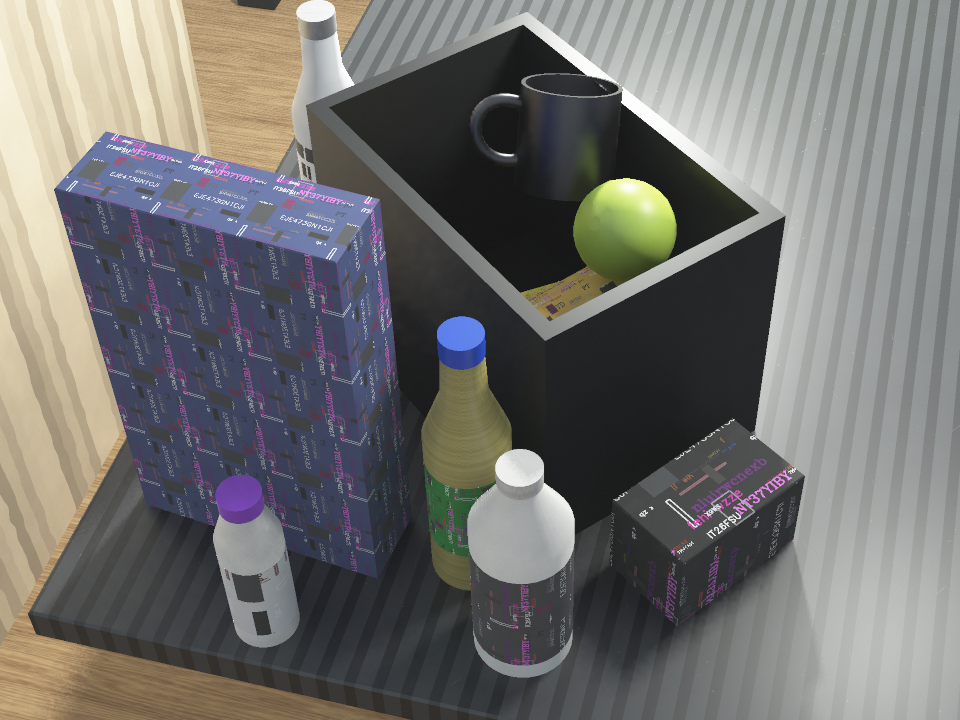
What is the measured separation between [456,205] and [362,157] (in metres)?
0.20

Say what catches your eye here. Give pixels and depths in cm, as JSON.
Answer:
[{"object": "mug", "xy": [557, 134], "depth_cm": 112.8}]

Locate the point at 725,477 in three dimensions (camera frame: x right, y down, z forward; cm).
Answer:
(17.0, 8.2, 110.0)

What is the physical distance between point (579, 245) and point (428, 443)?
0.613 ft

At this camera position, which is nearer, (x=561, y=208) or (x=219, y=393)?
(x=219, y=393)

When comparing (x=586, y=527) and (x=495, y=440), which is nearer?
(x=495, y=440)

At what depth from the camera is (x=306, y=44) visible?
4.072ft

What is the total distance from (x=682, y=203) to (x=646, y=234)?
0.232ft

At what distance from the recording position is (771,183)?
1.43 m

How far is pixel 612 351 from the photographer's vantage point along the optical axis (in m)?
1.04

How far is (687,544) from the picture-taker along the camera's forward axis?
106.1 cm

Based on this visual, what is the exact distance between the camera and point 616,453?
1.13 metres

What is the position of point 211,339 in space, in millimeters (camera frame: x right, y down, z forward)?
(-172, -13, 1015)

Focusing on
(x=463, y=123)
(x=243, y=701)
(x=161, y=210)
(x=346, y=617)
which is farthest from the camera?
(x=243, y=701)

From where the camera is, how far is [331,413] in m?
1.02

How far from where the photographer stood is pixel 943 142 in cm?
146.0

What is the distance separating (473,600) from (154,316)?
280mm

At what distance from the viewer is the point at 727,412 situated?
118.4 cm
